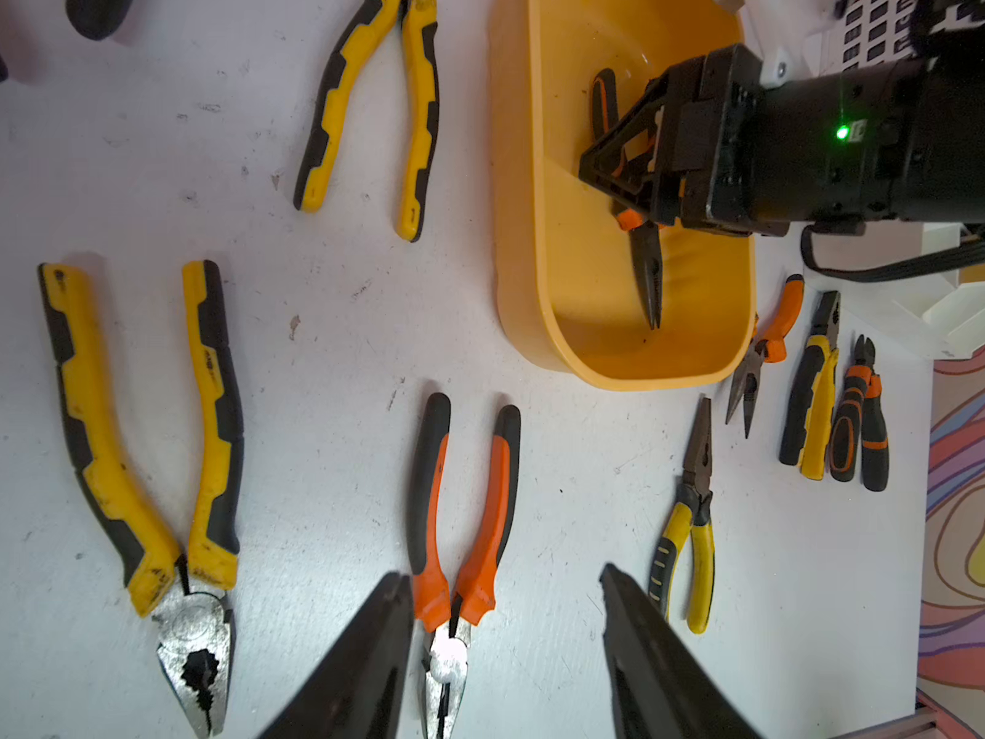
1. Robot, is the yellow blunt plier seen at column 368, row 29 under 15 cm from your finger tips?
(1) No
(2) Yes
(1) No
2. Robot, is the pliers seen at column 175, row 583 under 30 cm from your finger tips?
(1) No
(2) Yes
(2) Yes
